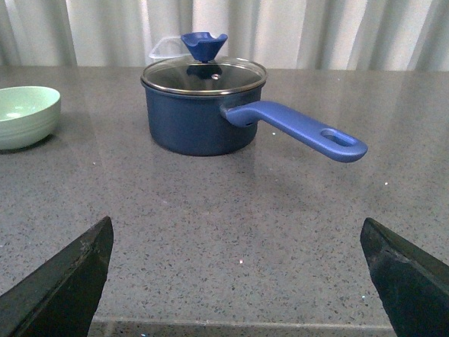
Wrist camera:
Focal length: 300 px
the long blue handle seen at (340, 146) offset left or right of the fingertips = 9.1 cm right
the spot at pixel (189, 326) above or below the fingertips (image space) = below
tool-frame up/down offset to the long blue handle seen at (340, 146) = 3.6 cm down
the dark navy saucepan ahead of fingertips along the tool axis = 26.0 cm
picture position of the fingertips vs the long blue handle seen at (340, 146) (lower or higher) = lower
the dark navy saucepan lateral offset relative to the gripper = 1.1 cm left
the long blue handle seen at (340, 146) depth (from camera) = 22.5 cm
